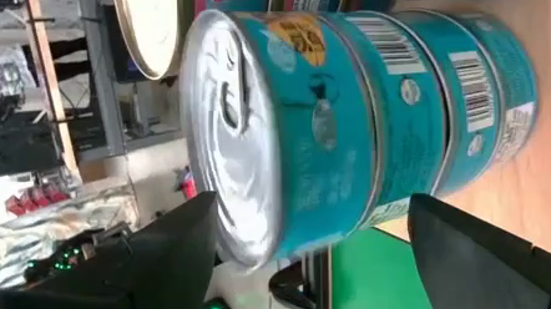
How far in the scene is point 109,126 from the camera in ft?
9.137

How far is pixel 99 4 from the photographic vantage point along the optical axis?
2.478m

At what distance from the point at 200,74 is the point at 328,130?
5.5 centimetres

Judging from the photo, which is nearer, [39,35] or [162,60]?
[162,60]

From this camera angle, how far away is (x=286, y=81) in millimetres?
110

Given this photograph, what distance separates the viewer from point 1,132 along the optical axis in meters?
2.904

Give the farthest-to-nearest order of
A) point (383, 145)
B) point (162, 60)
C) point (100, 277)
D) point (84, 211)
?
point (84, 211)
point (162, 60)
point (383, 145)
point (100, 277)

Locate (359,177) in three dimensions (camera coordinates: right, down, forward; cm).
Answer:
(2.5, 0.7, 12.0)

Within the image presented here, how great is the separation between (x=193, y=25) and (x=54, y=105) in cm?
269.1

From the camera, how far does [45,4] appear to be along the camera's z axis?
2530 millimetres

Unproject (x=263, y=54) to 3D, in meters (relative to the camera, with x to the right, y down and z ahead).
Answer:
(-0.003, -0.028, 0.111)

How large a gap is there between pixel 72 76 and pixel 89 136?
424 millimetres

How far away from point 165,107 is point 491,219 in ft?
10.954

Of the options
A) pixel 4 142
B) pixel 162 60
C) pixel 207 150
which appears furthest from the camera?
pixel 4 142

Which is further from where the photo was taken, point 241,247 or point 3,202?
point 3,202

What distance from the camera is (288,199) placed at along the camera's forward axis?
11.1 centimetres

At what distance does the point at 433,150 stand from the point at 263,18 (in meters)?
0.070

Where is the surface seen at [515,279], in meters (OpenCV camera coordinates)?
(0.039, 0.020, 0.065)

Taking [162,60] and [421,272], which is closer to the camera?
[421,272]

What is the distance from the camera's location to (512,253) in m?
0.070

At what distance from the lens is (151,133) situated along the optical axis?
125.15 inches

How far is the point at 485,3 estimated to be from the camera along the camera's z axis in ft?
0.582

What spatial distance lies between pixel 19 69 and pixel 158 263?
10.641 feet
